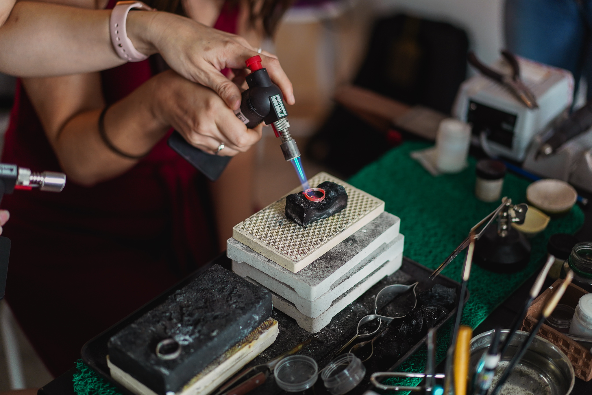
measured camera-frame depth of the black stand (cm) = 101.1
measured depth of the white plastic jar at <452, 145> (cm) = 119.4
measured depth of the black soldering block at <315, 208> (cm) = 91.9
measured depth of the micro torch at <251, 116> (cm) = 97.1
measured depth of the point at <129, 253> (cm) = 124.2
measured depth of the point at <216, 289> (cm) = 85.7
